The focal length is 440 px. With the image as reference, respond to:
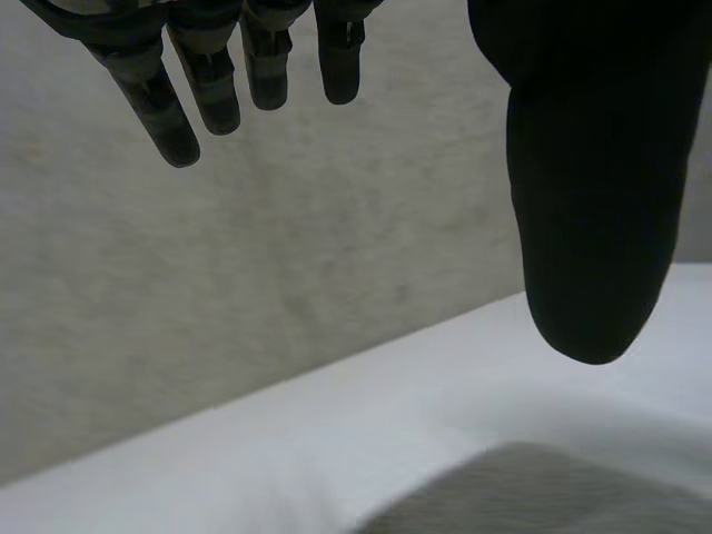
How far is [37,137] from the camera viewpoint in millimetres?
555

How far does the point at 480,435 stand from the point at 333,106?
0.53 metres

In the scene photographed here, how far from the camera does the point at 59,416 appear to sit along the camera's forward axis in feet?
1.87

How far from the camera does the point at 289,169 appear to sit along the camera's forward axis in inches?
26.44

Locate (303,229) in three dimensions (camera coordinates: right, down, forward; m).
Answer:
(-0.084, -0.064, 0.681)

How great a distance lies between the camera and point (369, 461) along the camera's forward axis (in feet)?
1.28

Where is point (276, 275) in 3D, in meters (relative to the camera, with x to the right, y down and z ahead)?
(-0.123, 0.007, 0.668)

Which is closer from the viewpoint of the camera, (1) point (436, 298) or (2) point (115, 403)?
(2) point (115, 403)

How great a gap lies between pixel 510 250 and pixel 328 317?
0.37 meters

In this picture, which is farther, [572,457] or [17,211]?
[17,211]

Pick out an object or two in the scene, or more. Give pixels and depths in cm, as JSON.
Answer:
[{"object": "grey wall", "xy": [279, 279], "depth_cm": 67.1}]

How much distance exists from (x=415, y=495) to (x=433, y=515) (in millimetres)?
28

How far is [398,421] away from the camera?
450 millimetres

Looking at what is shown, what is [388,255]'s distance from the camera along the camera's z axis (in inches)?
28.86

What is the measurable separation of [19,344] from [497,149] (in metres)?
0.80

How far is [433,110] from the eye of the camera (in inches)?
29.70

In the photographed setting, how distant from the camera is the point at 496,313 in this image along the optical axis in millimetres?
741

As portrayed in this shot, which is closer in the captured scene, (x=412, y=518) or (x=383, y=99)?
(x=412, y=518)
